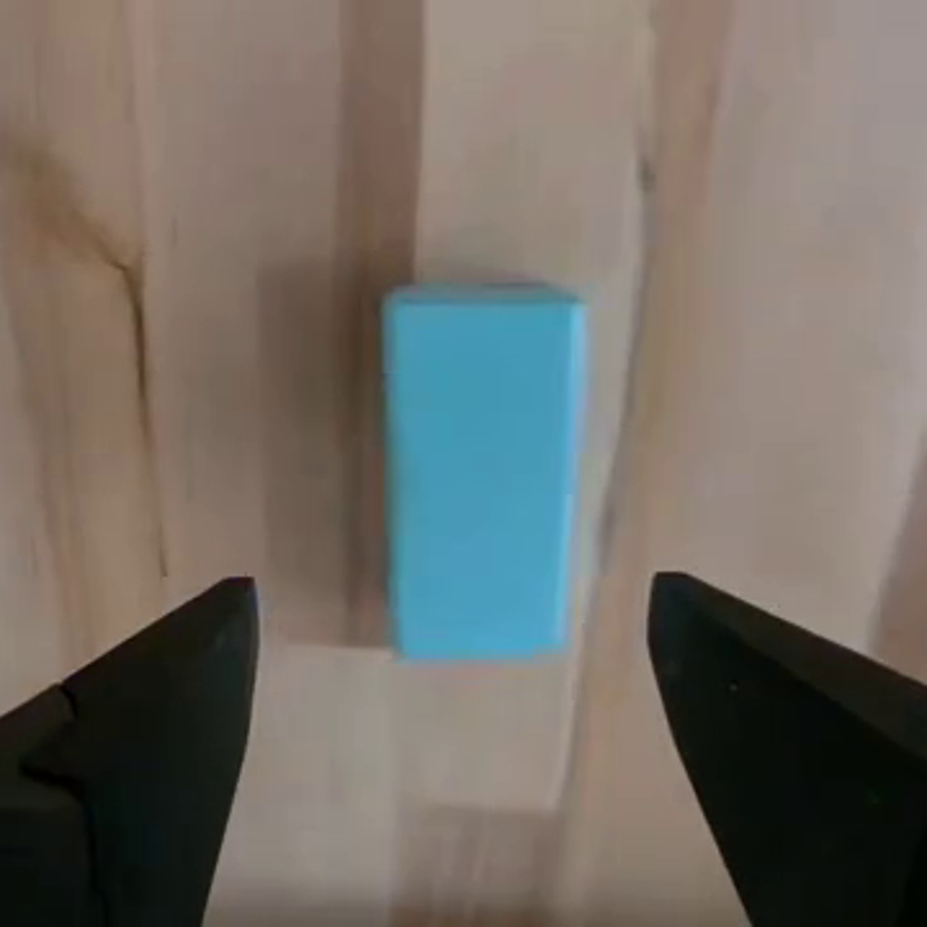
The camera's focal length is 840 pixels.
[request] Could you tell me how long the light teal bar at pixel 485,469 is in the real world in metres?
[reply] 0.064 metres
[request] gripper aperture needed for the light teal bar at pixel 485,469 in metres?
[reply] 0.031 metres
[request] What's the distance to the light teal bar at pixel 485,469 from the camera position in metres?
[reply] 0.134 metres
